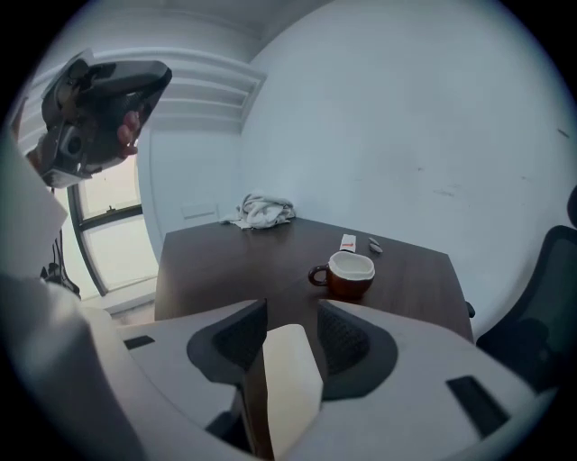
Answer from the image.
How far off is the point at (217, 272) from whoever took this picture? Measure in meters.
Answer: About 0.364 m
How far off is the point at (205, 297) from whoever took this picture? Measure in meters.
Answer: About 0.267 m
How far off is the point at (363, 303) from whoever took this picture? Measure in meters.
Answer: About 0.250 m
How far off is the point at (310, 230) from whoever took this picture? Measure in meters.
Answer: About 0.735 m
